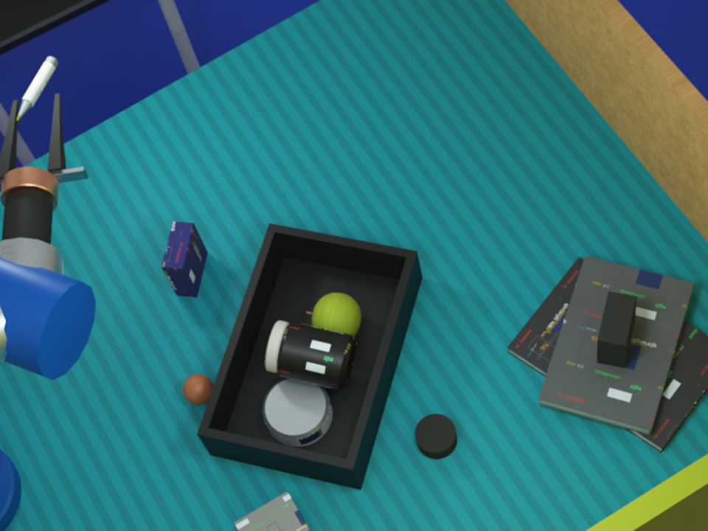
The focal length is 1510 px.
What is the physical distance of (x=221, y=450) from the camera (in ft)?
6.176

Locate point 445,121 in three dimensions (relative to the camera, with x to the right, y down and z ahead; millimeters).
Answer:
(126, -200, 2094)

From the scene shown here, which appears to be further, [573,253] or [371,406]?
[573,253]

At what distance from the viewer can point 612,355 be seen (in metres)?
1.831

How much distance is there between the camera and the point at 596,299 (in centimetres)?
190.4

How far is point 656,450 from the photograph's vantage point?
183.8 cm

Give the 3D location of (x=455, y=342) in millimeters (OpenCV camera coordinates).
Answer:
(130, 99, 1939)

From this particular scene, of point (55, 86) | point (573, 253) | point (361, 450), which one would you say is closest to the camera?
point (361, 450)

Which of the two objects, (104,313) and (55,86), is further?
(55,86)

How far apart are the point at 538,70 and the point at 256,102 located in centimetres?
40.0

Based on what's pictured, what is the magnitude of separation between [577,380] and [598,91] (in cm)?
41.3

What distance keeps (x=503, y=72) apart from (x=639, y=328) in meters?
0.447

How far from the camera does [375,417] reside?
6.118ft

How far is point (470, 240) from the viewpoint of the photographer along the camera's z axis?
200.4 centimetres

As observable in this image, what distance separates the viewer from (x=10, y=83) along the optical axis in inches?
128.13

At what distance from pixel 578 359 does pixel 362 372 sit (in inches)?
10.84

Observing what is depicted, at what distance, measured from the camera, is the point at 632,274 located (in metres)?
1.913
